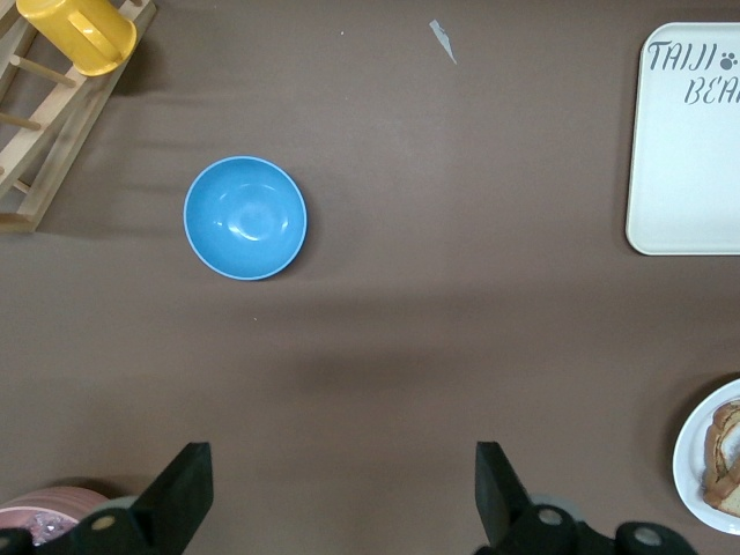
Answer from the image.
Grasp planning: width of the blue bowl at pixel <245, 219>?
13.4 cm
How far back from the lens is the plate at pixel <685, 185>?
54.3 cm
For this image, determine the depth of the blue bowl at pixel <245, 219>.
53.2 cm
